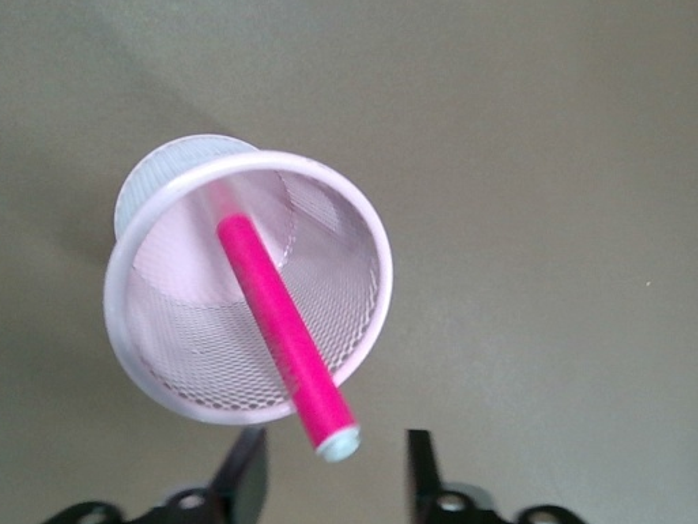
Q1. From the camera's point of view, is the spot at (x=486, y=387) or the magenta-pink pen at pixel (x=283, y=335) farther away?
[a] the spot at (x=486, y=387)
[b] the magenta-pink pen at pixel (x=283, y=335)
A1. a

Q2. I want to know how far the pink holder at pixel (x=242, y=281) is from the magenta-pink pen at pixel (x=283, y=335).
[a] 2.1cm
[b] 1.4cm
[c] 3.1cm
[d] 0.9cm
A2. c

Q3. i need the depth for the pink holder at pixel (x=242, y=281)
[a] 11.5cm
[b] 18.5cm
[c] 7.2cm
A3. b

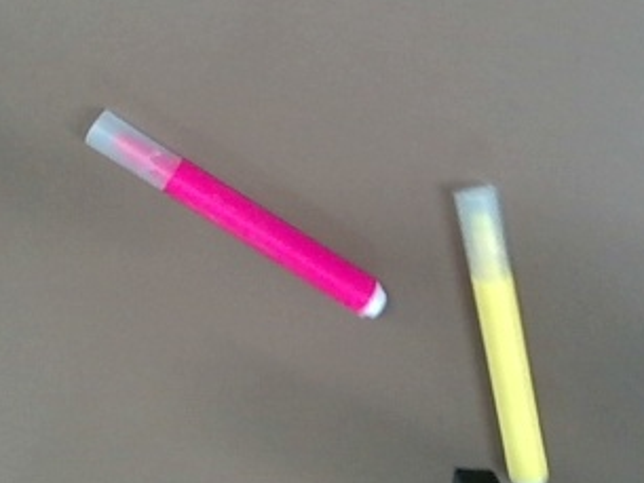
Q4. I want to know how far the yellow pen at pixel (x=503, y=342) is from the magenta pen at pixel (x=237, y=218).
[a] 34.3cm
[b] 19.9cm
[c] 11.6cm
A4. c

Q5. i need the depth for the magenta pen at pixel (x=237, y=218)
[a] 31.5cm
[b] 15.1cm
[c] 7.2cm
[d] 3.4cm
A5. a

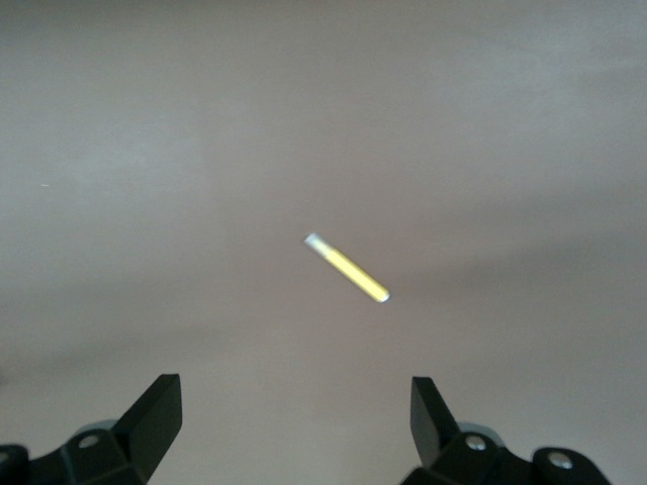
Q6. I want to know how far the yellow pen at pixel (x=354, y=272) is from the spot at (x=266, y=370).
[a] 18.9cm
[b] 6.8cm
[c] 11.3cm
[d] 31.5cm
A6. a

Q7. i need the depth for the spot at (x=266, y=370)
[a] 34.9cm
[b] 54.9cm
[c] 86.3cm
[d] 22.2cm
A7. b

